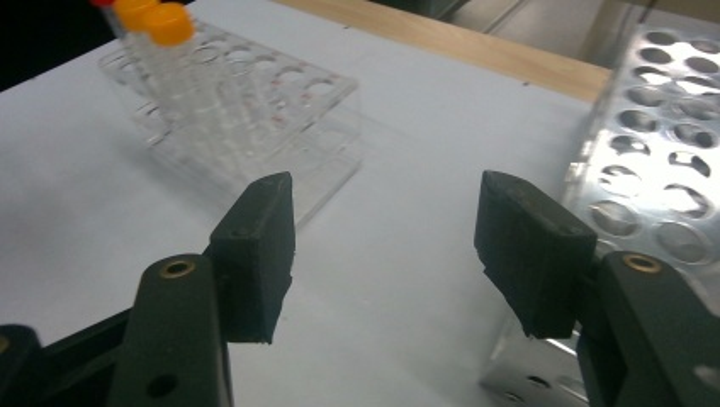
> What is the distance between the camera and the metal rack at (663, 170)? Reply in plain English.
I'd say 16 cm.
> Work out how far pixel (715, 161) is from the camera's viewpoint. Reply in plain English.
It's 17 cm away.
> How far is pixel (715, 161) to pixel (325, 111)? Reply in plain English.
Somewhere around 19 cm.
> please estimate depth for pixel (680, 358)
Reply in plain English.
Somewhere near 5 cm.
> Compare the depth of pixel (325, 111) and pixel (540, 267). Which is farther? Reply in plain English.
Pixel (325, 111) is the more distant one.
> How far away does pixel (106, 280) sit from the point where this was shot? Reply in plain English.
The camera is 22 cm from pixel (106, 280).
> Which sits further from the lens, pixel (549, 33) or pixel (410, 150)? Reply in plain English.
That would be pixel (549, 33).
